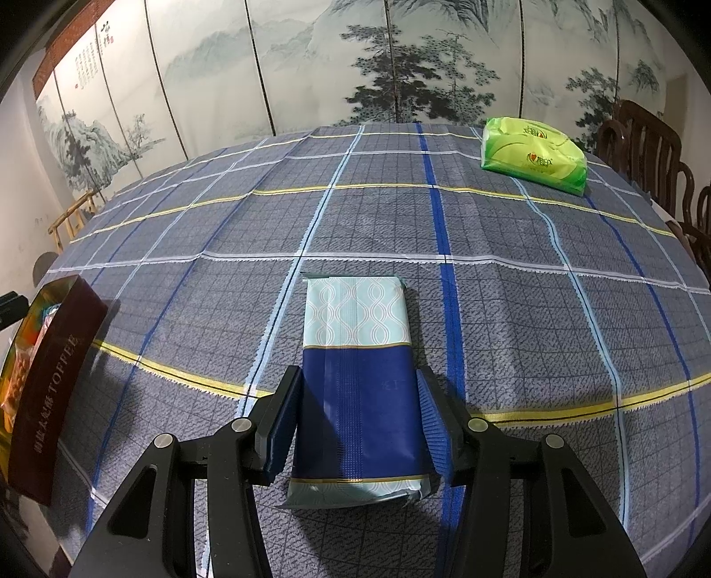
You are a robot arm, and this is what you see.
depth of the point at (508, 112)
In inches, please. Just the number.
29.1
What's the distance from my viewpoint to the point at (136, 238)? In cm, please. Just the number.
28.6
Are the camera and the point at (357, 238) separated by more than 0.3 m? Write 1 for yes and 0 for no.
0
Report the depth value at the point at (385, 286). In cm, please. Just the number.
14.1
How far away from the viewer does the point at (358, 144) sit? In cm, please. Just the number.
36.6
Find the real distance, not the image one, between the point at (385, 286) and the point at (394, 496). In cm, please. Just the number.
9.9
